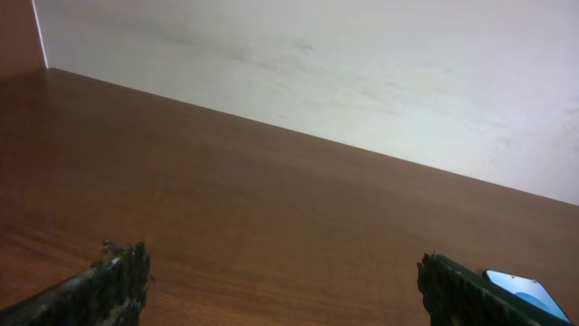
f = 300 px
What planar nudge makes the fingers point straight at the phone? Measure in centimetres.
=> right 29.3 cm and down 22.5 cm
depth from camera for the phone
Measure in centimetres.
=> around 36.0 cm
